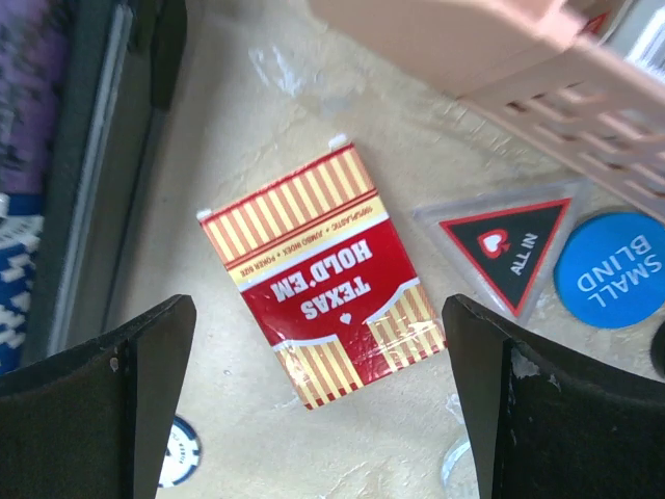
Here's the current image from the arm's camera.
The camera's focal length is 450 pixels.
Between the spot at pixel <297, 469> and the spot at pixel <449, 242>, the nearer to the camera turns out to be the spot at pixel <449, 242>.
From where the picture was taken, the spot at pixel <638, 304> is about 8 inches away.
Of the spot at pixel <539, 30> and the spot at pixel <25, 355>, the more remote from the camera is the spot at pixel <25, 355>.
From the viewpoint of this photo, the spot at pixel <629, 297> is 8 inches away.
